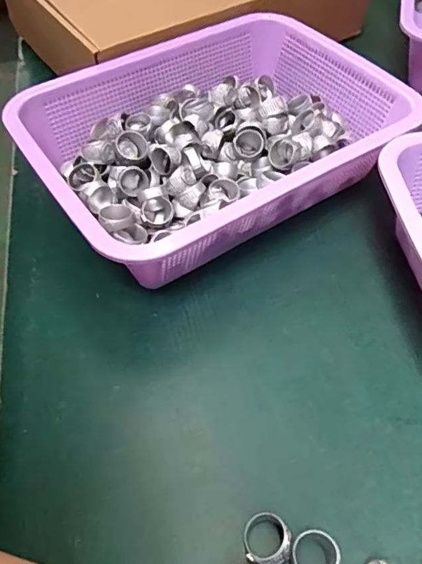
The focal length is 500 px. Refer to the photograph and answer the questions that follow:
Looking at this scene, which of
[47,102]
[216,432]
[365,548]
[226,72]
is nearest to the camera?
[365,548]

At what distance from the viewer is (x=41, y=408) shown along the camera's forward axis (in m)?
0.335

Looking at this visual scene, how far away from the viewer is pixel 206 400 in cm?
34.2

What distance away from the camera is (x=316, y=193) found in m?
0.421

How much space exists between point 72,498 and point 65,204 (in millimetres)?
188

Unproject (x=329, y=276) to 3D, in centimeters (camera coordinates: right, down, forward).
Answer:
(9.6, -0.4, 40.6)

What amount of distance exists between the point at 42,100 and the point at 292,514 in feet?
1.188

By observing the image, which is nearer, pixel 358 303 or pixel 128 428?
pixel 128 428

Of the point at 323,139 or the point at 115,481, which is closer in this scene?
the point at 115,481

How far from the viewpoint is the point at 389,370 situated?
359 mm

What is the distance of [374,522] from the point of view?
0.296 meters

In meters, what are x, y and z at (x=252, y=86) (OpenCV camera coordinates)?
(0.038, -0.182, 0.468)

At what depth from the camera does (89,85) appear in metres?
0.429

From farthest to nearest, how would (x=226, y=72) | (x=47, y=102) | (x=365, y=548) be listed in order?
(x=226, y=72) → (x=47, y=102) → (x=365, y=548)

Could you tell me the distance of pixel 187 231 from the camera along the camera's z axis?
1.050ft

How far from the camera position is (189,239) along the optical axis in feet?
1.044

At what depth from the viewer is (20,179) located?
0.455 meters

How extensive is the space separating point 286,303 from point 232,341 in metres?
0.055

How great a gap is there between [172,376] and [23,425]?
10.4 cm

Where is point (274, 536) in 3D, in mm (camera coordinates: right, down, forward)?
(37, 145, 286)

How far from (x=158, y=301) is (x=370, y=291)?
169 mm

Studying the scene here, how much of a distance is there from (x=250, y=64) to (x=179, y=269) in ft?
0.842
